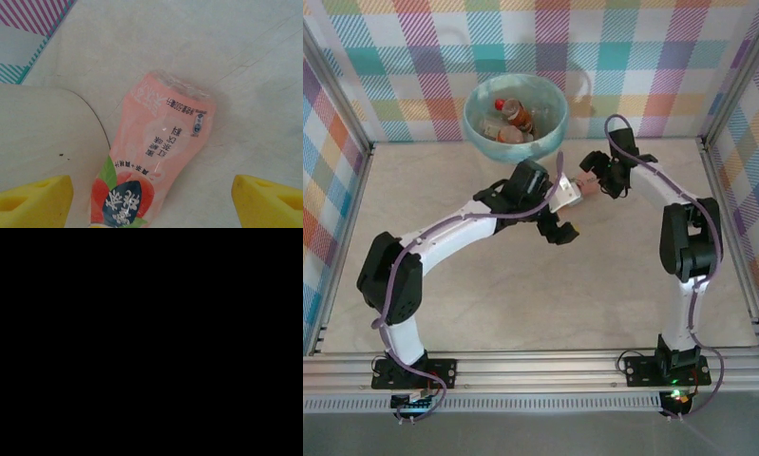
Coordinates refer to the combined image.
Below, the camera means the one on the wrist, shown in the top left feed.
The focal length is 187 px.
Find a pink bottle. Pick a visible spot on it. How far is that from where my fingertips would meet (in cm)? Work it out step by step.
Where the fingertips would meet: at (152, 185), depth ≈ 9.3 cm
Pink bottle: at (158, 157), depth ≈ 13.3 cm
Forward = object depth − fingertip depth = 13.3 − 9.3 = 4.0 cm
Right of the fingertips ≈ 0.5 cm
Down from the fingertips ≈ -0.5 cm
Distance = √(forward² + right² + down²) = √(4.0² + 0.5² + (-0.5)²) = 4.1 cm
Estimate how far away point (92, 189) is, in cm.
17.0
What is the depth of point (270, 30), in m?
0.136
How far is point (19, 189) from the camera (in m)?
0.074
